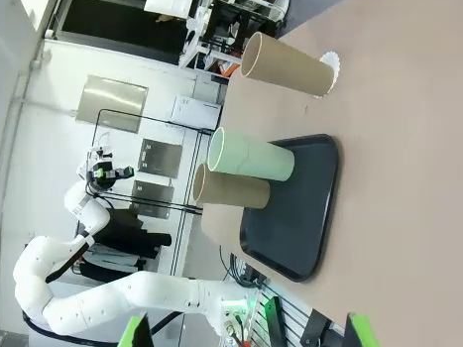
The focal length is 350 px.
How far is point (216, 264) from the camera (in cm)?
367.9
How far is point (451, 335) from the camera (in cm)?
31.8
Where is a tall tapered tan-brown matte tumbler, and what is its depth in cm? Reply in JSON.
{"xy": [270, 60], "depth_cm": 54.9}
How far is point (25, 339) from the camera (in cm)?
432.4
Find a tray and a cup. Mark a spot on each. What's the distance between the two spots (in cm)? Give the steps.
Tray: at (283, 234), depth ≈ 70.5 cm
Cup: at (237, 153), depth ≈ 64.5 cm
Gap in the image plane ≈ 17.8 cm
Depth gap = 70.5 − 64.5 = 6.0 cm
Total distance = √(gap in the image plane² + depth gap²) = √(17.8² + 6.0²) = 18.8 cm
